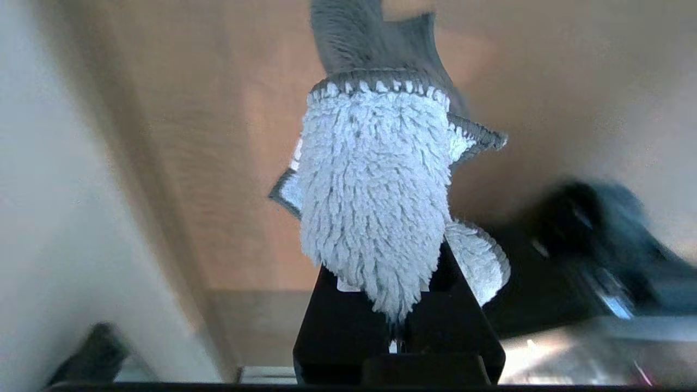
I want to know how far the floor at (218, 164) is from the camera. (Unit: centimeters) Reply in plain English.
I'd say 47.8 centimeters.

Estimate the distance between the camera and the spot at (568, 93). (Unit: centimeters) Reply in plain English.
It's 42.1 centimeters away.

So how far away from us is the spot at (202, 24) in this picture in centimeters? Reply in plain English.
Depth: 35.5 centimeters.

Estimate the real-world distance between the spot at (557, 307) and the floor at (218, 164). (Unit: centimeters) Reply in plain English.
Somewhere around 42.7 centimeters.

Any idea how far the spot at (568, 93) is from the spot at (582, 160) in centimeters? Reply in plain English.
Best guess: 11.9 centimeters.

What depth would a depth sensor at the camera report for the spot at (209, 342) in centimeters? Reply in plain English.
The camera is 72.2 centimeters from the spot at (209, 342).

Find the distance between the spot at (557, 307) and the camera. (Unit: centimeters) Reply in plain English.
About 33.5 centimeters.

